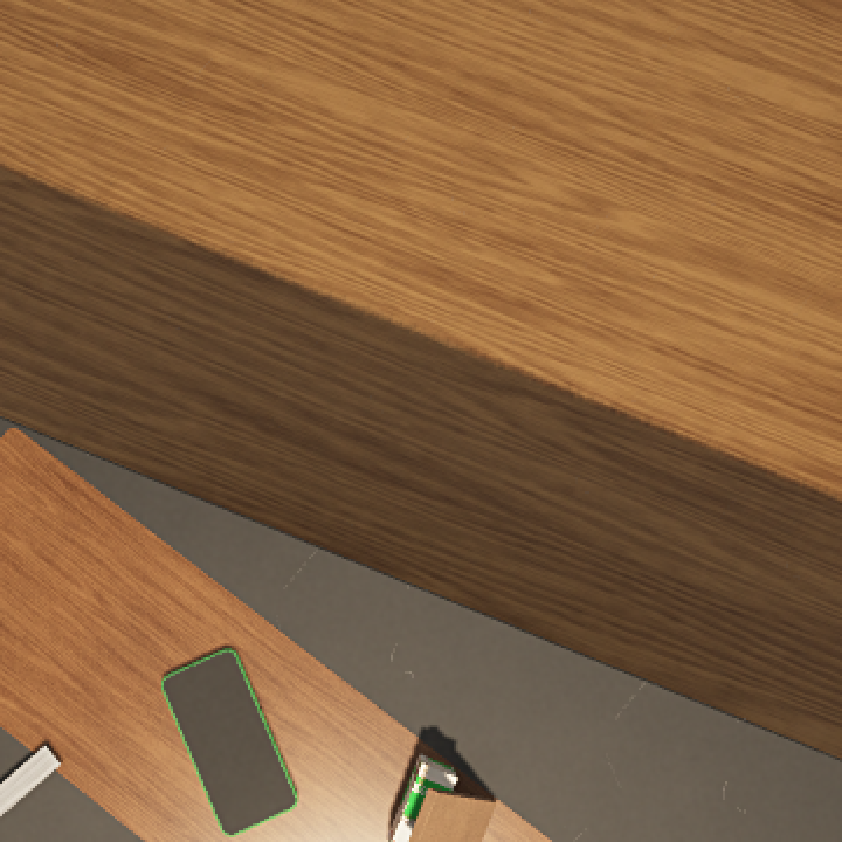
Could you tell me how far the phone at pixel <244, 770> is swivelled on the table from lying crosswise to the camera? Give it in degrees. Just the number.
65
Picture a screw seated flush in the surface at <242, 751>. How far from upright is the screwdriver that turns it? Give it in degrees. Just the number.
0
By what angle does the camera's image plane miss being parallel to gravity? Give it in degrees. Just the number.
83
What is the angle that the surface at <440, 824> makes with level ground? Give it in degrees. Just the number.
51
